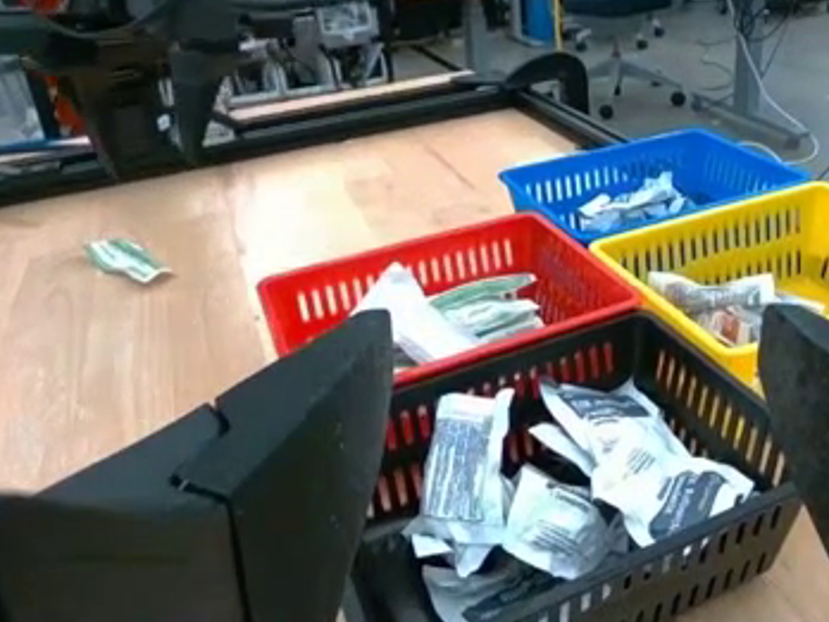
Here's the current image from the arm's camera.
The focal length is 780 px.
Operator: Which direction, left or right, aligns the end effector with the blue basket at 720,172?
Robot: right
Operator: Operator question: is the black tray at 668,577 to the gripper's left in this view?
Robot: no
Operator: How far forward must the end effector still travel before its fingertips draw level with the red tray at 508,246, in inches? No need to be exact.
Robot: 11 in
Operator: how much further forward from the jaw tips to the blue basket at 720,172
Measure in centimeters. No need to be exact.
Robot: 38 cm
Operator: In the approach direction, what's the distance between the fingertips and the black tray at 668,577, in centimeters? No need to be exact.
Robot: 9 cm
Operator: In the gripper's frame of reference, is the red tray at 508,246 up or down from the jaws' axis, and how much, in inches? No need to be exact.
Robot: down 4 in
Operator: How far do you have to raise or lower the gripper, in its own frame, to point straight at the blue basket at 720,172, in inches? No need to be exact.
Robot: down 4 in
